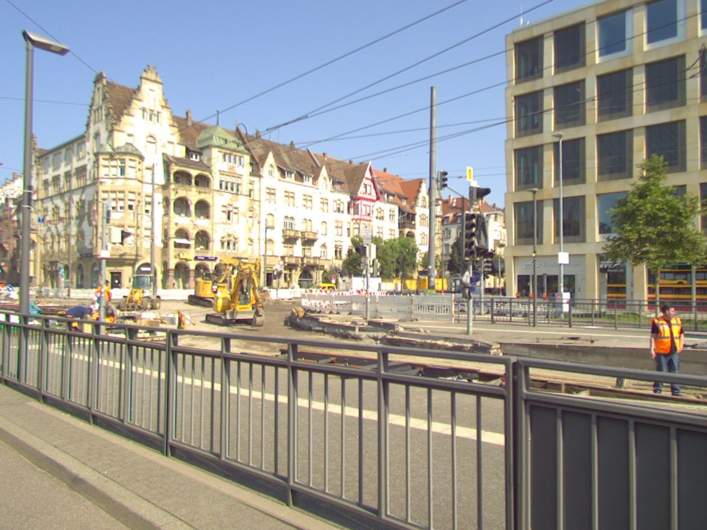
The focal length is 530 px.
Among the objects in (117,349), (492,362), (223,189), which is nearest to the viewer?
(117,349)

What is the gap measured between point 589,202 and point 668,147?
16.9ft

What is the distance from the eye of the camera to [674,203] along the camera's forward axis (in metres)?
24.6

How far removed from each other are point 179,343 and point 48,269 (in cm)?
6010

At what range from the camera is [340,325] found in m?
20.7

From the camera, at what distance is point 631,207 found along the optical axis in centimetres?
2509

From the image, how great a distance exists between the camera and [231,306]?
26.8 metres

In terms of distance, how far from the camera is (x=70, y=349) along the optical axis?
11825mm

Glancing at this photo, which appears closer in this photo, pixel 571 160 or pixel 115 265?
pixel 571 160

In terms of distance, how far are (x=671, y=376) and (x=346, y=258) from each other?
70489 mm

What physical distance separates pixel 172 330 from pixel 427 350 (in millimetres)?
13030

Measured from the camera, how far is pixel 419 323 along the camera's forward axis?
2060 centimetres

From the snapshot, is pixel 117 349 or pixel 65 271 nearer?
pixel 117 349

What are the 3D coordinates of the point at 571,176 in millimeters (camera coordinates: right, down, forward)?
(14276, -5647, 34904)

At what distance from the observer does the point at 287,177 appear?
247 ft

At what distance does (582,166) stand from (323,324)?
22035mm

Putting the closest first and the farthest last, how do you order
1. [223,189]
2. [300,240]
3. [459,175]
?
[459,175], [223,189], [300,240]

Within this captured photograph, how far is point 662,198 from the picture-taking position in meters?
25.0

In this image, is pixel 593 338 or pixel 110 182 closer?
pixel 593 338

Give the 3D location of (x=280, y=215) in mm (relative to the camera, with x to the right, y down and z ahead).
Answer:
(-10218, -6632, 73891)

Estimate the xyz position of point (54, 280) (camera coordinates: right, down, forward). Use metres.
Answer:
(-38.07, 1.86, 67.27)

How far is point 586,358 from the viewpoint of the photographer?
12518mm

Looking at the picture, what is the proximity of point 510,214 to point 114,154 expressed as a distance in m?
41.9
